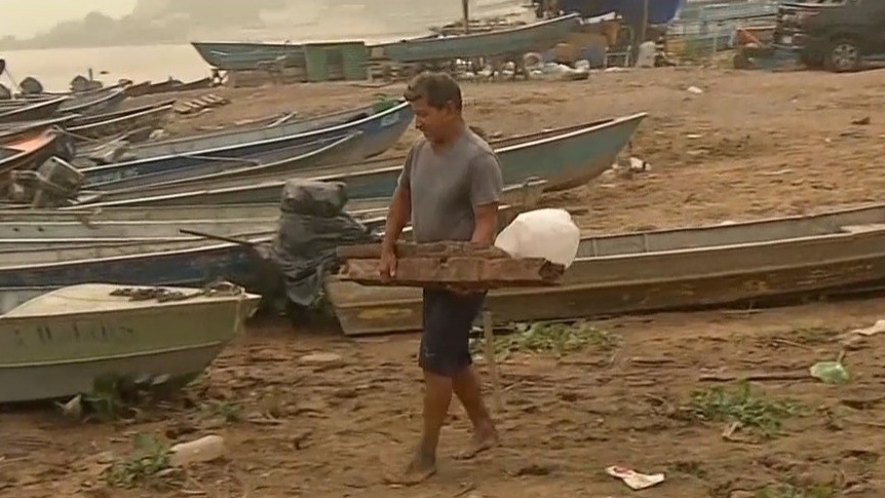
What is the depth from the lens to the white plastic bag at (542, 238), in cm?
473.0
